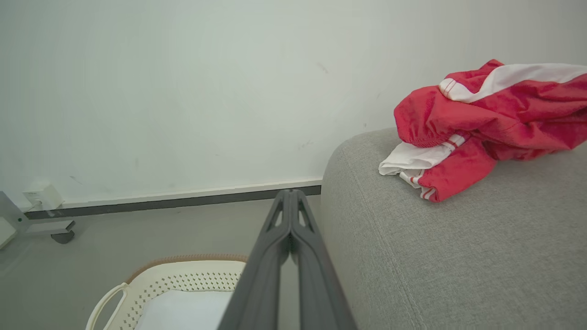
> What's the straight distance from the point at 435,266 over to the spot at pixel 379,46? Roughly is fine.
about 0.57 m
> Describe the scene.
A crumpled red and white garment lies on a grey upholstered surface at the right. A pale basket with small holes and a white interior sits on the grey floor below, with the dark gripper reaching up in the middle. Behind them is a plain white wall with a dark baseboard and an outlet near the left.
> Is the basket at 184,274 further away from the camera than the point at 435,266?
yes
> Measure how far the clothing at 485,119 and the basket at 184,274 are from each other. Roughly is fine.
about 0.59 m
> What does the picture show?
A gripper is in front of a grey upholstered piece of furniture with a red and white garment on it, and a light-coloured basket is on the floor.
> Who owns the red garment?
Can't tell from the photo.
